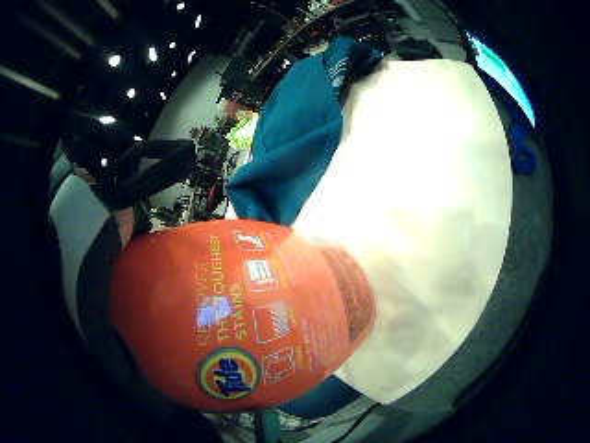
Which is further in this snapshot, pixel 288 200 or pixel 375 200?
pixel 288 200

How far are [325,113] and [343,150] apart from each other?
6.0 centimetres

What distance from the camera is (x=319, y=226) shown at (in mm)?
164

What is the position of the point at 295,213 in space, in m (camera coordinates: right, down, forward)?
(-0.005, 0.000, 0.193)

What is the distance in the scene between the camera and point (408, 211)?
0.10m

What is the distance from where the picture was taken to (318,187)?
0.18m

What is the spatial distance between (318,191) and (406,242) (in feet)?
0.40

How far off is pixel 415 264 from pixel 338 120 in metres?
0.18

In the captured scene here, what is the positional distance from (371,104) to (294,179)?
0.15 m

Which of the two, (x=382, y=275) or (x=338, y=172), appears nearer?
(x=382, y=275)

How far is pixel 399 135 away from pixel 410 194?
0.215ft

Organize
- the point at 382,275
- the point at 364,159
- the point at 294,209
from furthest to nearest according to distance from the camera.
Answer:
the point at 294,209, the point at 364,159, the point at 382,275

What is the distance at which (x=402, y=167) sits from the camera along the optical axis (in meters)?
0.10

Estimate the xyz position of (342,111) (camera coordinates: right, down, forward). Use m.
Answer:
(0.066, -0.158, 0.180)

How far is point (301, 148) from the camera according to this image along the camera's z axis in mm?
174

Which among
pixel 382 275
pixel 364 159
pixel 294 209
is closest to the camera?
pixel 382 275

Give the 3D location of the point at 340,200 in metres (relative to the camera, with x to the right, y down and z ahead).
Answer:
(0.045, -0.015, 0.151)

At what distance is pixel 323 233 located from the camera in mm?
157

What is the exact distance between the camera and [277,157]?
0.18 metres

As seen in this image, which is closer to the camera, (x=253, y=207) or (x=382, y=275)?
(x=382, y=275)

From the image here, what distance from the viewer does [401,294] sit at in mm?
82

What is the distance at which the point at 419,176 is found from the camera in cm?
9.2

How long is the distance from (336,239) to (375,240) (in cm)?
4.2
